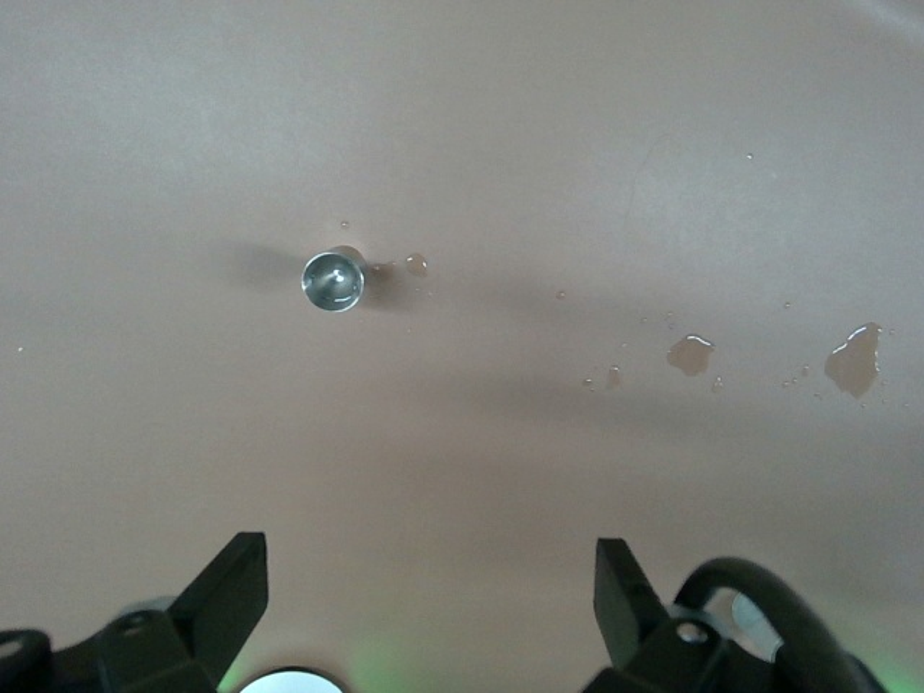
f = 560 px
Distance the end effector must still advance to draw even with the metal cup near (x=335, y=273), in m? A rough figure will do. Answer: 0.30 meters
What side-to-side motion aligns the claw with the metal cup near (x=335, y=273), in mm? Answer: left by 95 millimeters
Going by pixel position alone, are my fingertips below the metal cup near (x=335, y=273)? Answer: yes
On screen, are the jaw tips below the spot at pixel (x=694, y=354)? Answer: yes
